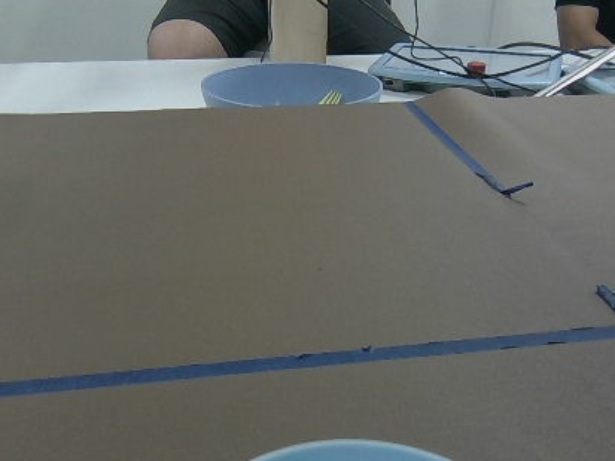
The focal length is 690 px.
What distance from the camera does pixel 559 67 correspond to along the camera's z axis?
1.132 metres

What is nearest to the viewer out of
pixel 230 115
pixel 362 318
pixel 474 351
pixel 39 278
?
pixel 474 351

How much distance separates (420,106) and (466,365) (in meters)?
0.401

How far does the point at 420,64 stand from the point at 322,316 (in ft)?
2.747

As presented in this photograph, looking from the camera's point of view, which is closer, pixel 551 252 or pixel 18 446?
pixel 18 446

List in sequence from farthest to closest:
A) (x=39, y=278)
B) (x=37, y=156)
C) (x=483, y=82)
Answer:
1. (x=483, y=82)
2. (x=37, y=156)
3. (x=39, y=278)

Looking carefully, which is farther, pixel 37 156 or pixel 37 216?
pixel 37 156

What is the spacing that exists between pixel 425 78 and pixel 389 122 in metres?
0.482

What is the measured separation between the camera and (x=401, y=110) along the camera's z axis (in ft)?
2.164

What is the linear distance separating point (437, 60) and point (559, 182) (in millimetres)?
703

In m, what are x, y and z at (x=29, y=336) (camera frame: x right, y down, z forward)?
(-0.130, 0.050, 0.325)

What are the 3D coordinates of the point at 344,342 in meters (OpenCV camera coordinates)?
(0.017, 0.053, 0.322)

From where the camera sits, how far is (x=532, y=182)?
50.1 cm

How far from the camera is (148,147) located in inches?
22.05

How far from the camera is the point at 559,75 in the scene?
1.099m

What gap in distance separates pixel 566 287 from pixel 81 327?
0.250 meters

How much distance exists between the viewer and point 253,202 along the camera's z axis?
0.466 m

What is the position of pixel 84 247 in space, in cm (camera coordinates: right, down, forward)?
(-13.0, 1.0, 40.5)

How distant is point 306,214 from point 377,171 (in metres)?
0.093

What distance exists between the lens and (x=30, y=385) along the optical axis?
29.2cm

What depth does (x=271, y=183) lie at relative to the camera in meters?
0.495

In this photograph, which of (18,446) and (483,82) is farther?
(483,82)

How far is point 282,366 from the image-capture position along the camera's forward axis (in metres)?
0.305
